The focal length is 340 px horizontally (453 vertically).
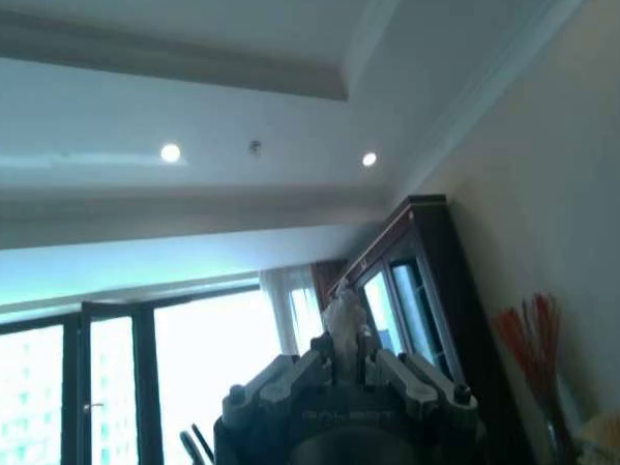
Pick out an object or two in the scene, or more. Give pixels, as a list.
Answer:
- scrap (344, 316)

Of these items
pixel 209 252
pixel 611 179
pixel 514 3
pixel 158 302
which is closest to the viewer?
pixel 611 179

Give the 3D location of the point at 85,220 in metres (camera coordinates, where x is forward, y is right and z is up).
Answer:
(2.328, -1.527, 0.063)

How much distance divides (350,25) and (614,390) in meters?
2.130

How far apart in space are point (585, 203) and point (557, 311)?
0.513 m

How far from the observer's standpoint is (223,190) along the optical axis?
269.2cm

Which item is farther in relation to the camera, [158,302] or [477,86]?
[158,302]

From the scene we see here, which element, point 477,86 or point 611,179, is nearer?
point 611,179

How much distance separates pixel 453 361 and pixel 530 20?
172.4cm

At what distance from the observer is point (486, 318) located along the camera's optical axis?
2463 millimetres

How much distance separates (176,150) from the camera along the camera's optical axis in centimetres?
223.3

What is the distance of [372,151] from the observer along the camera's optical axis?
2874 millimetres

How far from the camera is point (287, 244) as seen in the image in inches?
127.06

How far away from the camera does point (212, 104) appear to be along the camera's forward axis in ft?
6.621

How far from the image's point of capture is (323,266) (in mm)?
4000

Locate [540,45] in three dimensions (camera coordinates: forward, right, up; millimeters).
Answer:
(2053, 1441, 877)

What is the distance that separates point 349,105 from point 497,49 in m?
1.040

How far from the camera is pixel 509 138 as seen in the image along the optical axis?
2.256 meters
